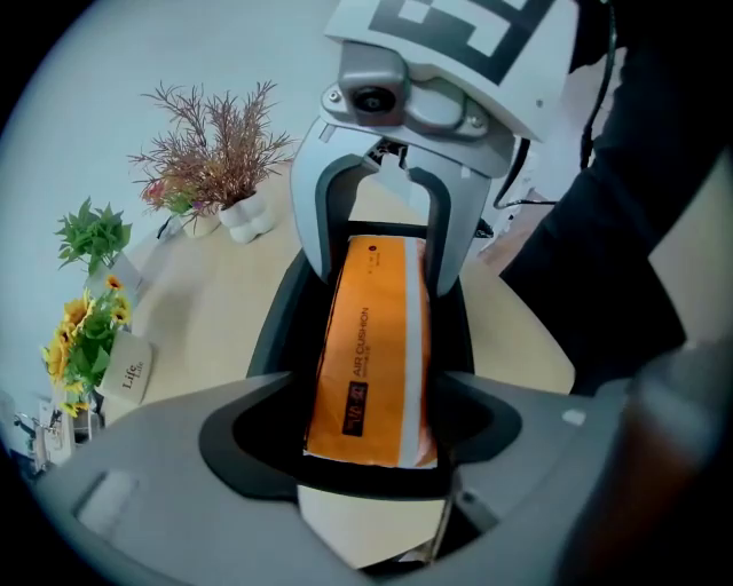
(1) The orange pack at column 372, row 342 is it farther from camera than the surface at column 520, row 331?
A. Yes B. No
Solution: B
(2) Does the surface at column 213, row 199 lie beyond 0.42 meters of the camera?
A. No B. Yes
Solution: A
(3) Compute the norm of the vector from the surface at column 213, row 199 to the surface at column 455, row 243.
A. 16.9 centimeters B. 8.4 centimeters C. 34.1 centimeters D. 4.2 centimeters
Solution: C
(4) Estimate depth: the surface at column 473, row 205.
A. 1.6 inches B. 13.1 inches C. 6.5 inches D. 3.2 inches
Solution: D
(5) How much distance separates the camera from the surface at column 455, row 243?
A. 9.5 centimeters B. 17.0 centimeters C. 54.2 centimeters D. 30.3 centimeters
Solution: A
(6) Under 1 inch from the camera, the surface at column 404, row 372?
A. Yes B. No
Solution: B
